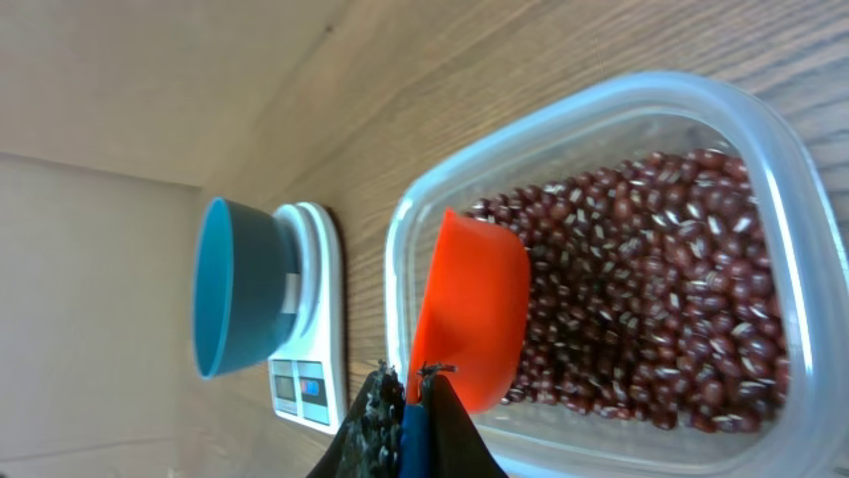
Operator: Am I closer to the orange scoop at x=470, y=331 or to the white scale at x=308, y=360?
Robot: My pick is the orange scoop.
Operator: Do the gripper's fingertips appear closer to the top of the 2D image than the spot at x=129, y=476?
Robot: Yes.
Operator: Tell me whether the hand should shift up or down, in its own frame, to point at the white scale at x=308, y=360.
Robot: Shift down.
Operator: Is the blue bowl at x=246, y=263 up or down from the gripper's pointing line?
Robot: Go down.
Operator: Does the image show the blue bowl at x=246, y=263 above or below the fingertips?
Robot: The blue bowl at x=246, y=263 appears above the fingertips in the image.
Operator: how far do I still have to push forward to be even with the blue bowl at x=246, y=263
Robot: Close to 0.233 m.
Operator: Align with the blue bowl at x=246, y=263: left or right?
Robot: Left, I think.
